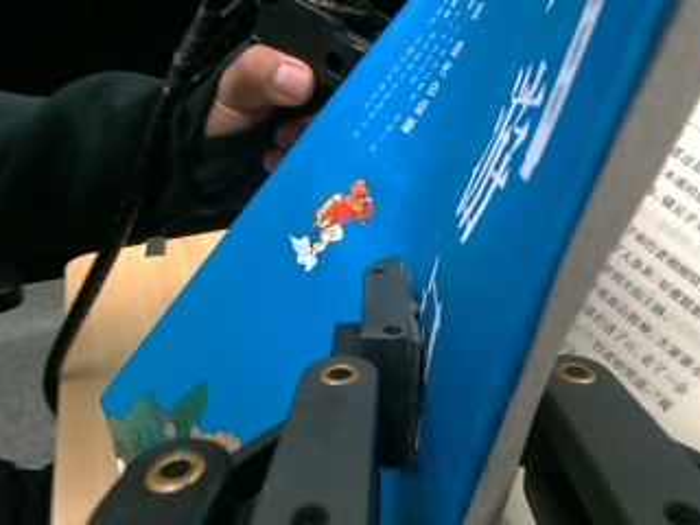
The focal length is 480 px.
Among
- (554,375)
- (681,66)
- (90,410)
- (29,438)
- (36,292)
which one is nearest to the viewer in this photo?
(681,66)

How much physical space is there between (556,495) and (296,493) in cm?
4.1

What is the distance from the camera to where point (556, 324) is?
0.186ft

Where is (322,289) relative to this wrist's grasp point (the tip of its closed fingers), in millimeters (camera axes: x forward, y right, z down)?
(45, -27, 0)

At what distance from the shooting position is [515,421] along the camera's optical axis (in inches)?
2.42

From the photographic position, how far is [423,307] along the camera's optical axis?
0.309ft

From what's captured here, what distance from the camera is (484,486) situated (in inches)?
2.51

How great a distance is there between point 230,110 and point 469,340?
201 mm

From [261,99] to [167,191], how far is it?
0.106 m

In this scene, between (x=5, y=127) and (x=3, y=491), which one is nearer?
(x=5, y=127)

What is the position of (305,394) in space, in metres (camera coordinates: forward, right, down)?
(0.068, -0.006, 0.019)

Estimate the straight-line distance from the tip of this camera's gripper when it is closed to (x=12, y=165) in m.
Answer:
0.308

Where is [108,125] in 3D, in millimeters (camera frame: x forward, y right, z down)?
(294, -143, -81)

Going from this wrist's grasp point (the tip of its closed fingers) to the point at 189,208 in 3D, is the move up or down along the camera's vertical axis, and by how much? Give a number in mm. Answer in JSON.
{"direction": "up", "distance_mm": 41}

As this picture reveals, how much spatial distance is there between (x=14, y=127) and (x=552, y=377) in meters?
0.351

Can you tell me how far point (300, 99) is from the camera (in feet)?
0.689

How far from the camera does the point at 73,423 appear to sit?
1.142 ft

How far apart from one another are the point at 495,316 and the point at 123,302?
47.4 centimetres

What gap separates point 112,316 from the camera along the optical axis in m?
0.456

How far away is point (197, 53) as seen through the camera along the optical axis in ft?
0.861

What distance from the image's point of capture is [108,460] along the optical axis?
321 millimetres

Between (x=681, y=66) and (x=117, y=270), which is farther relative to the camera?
(x=117, y=270)

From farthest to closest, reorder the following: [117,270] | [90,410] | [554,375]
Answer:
[117,270], [90,410], [554,375]

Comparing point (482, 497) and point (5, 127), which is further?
point (5, 127)

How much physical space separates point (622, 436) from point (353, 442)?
0.113 ft

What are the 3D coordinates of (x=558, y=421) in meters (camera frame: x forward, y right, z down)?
(0.063, 0.029, 0.022)

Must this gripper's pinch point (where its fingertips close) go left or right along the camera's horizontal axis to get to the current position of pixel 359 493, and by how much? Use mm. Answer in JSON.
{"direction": "left", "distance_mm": 17}
